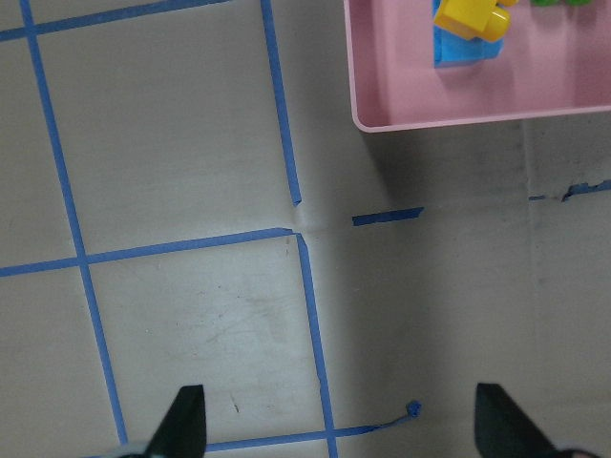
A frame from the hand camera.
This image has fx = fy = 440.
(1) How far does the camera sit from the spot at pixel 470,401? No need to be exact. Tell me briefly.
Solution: 0.50 m, roughly.
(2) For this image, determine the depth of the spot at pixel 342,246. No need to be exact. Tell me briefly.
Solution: I'd say 0.47 m.
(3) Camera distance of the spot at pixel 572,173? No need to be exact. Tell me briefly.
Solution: Estimated at 0.45 m.
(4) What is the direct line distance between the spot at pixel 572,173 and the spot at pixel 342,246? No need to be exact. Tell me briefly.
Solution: Estimated: 0.25 m.
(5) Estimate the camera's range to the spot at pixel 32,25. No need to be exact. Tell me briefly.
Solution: Around 0.45 m.
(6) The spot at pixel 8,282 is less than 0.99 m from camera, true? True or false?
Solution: true
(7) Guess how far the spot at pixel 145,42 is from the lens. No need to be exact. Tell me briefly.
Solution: That's 0.45 m.
